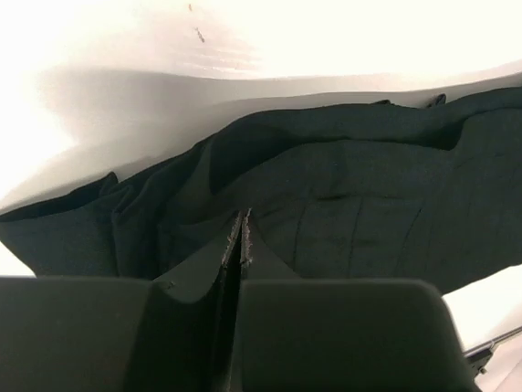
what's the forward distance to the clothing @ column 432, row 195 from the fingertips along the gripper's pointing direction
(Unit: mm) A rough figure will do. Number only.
79
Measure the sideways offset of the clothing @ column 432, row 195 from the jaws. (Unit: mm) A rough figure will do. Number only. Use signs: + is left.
-138
